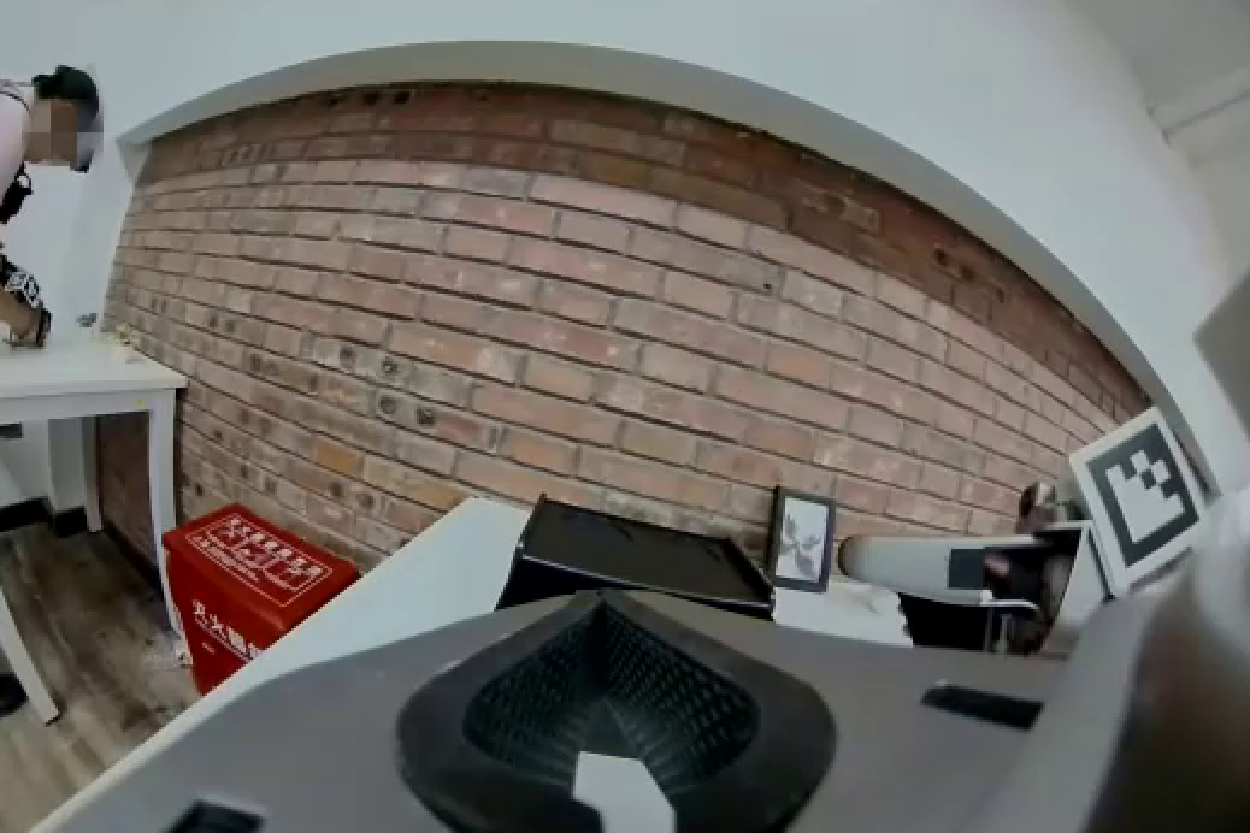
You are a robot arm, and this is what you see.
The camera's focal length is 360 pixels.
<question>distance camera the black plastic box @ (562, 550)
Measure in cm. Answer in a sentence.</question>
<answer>From the lens, the black plastic box @ (562, 550) is about 32 cm away.</answer>
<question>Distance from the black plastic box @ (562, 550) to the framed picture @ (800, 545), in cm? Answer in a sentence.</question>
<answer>The black plastic box @ (562, 550) lies at a distance from the framed picture @ (800, 545) of about 40 cm.</answer>
